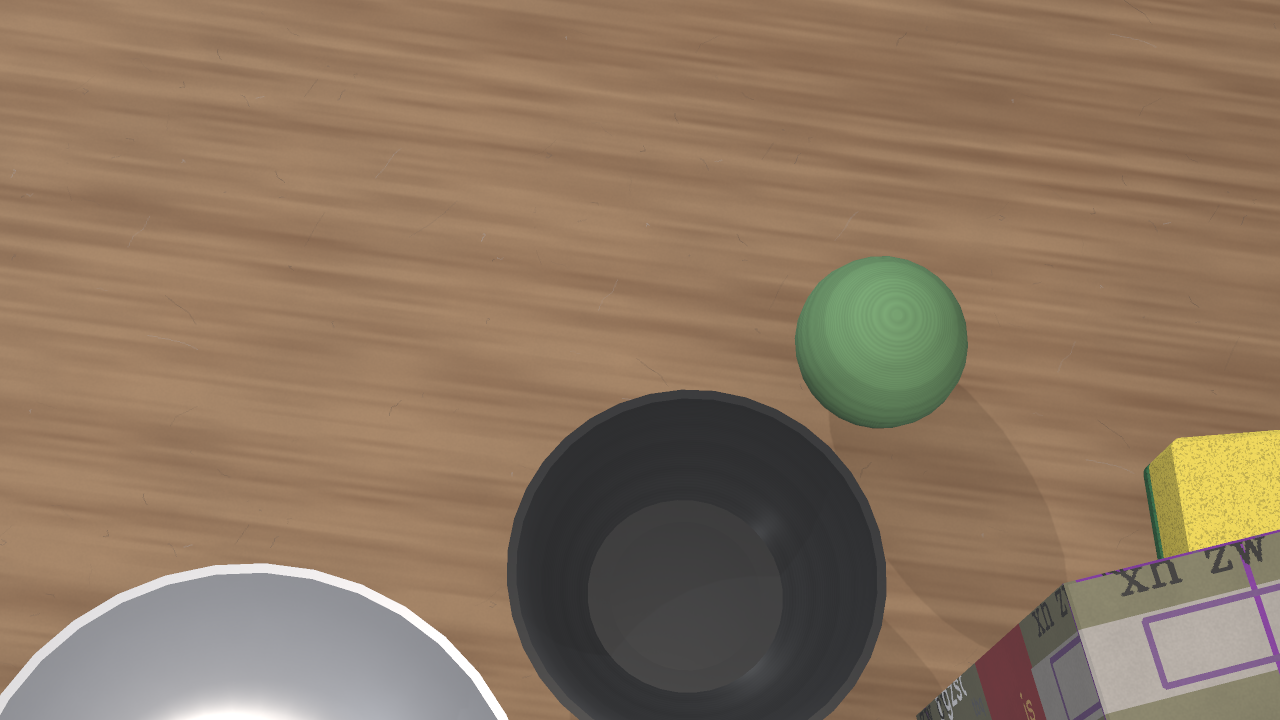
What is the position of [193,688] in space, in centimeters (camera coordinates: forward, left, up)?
(87.9, 14.1, -10.4)

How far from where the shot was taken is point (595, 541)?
911mm

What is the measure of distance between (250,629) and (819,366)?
0.656 ft

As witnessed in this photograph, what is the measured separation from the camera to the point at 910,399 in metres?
0.90

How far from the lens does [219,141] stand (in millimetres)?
945

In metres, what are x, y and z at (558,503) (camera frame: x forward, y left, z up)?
(0.897, 0.026, -0.046)

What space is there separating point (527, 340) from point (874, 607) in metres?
0.15

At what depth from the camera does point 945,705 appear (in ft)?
2.86

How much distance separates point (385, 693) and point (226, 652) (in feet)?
0.17

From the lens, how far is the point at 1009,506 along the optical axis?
93.6 centimetres

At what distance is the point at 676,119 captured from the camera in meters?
0.96

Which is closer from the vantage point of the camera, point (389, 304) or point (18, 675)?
point (18, 675)

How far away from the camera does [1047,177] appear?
97.3cm

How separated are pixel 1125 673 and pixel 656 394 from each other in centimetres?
22.4

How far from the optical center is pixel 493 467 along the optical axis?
921 mm

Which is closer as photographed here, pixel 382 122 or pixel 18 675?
pixel 18 675

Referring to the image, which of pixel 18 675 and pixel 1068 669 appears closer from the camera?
pixel 1068 669
